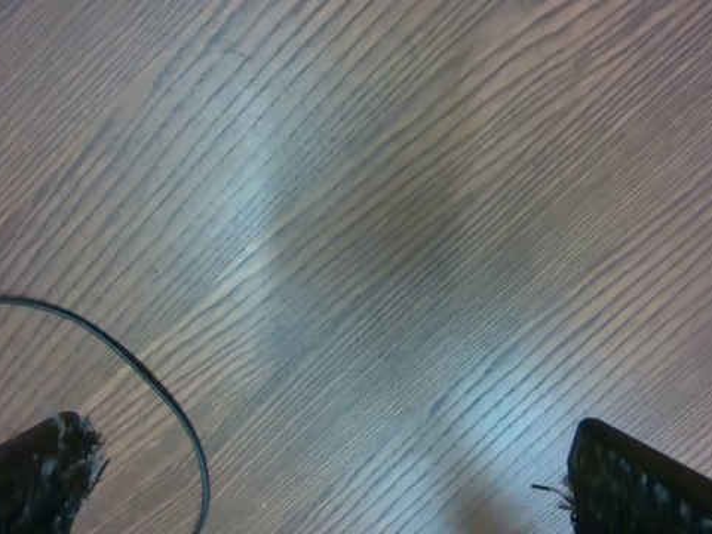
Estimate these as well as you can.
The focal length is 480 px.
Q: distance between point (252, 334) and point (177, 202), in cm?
10.0 centimeters
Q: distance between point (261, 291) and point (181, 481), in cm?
15.3 centimeters
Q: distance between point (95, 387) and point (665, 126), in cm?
41.6 centimeters
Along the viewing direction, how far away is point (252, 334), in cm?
32.3 centimeters
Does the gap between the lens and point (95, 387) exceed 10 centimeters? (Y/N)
Y
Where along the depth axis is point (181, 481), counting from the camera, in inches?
13.4 inches
